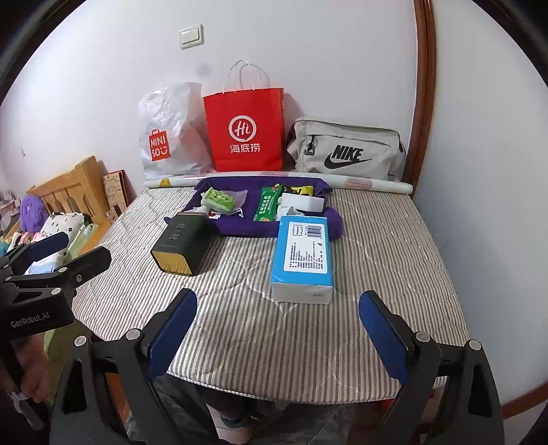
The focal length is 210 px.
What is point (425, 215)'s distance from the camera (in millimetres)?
636

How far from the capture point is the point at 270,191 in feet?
1.679

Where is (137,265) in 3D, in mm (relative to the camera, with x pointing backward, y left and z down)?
(-389, 312, 72)

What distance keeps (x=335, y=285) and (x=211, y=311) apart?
0.701ft

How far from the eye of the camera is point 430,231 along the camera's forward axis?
23.72 inches

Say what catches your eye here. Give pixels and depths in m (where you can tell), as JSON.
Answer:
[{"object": "purple plush", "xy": [32, 211]}, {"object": "striped quilted mattress", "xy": [377, 246], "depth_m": 0.418}]

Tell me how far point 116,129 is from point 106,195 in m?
0.368

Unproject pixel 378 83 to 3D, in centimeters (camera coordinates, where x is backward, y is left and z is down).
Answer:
(-52.3, -33.9, -51.0)

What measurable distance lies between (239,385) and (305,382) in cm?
8.9

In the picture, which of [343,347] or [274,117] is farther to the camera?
[274,117]

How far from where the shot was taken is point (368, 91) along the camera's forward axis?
0.553 meters

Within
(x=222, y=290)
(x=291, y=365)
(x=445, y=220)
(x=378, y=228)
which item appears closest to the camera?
(x=291, y=365)

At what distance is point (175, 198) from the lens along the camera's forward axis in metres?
0.592

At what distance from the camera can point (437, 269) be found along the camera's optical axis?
1.181 ft

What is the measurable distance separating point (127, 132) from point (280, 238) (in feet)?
2.867

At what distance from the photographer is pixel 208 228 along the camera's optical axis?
42.1 centimetres

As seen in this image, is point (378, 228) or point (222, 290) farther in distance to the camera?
point (378, 228)

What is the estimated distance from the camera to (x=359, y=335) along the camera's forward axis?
10.98 inches
